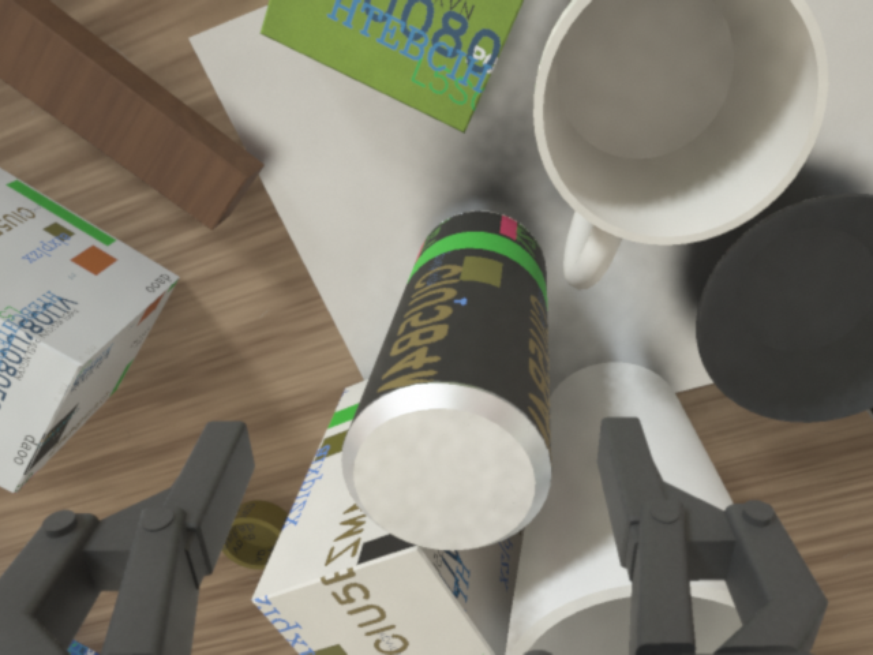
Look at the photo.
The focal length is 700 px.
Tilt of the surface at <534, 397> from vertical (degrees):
0°
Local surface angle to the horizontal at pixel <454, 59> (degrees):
0°
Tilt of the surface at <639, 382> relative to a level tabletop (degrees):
84°
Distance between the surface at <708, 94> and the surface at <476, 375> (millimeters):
147mm
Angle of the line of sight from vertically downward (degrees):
29°
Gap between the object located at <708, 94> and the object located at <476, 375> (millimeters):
10mm
